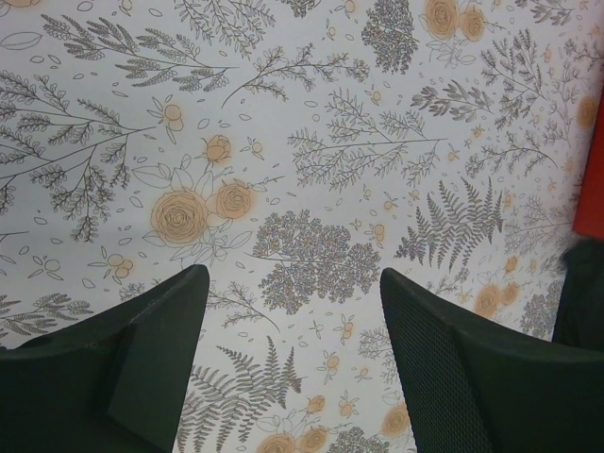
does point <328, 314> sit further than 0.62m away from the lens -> no
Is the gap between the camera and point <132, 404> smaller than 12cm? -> yes
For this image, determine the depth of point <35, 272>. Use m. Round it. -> Around 0.23m.
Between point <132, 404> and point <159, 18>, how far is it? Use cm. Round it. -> I'd say 24cm.
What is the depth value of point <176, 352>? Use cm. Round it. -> That's 11cm.
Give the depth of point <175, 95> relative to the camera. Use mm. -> About 247mm from the camera.
